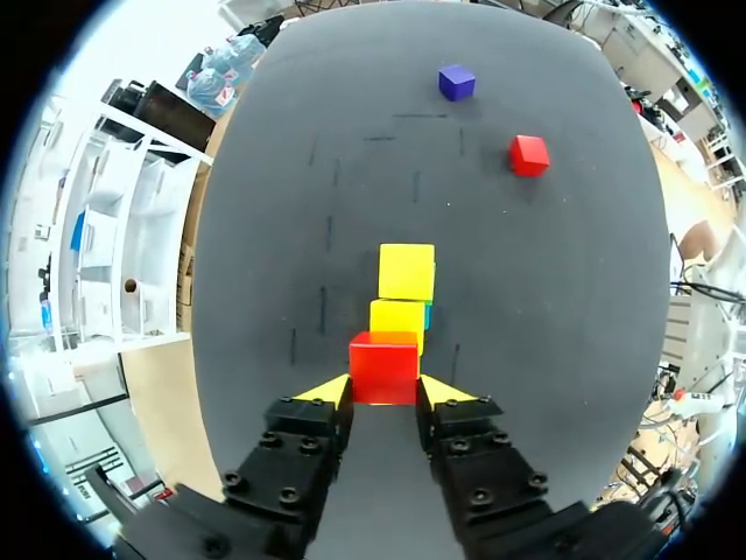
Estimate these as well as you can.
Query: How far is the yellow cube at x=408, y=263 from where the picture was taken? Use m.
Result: I'd estimate 0.133 m.
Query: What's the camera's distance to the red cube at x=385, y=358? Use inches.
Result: 4.1 in from the camera.
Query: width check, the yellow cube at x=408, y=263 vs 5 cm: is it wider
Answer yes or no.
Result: no
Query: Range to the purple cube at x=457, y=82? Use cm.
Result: About 18.3 cm from the camera.
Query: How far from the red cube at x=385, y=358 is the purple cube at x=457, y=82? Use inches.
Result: Just about 10.6 in.
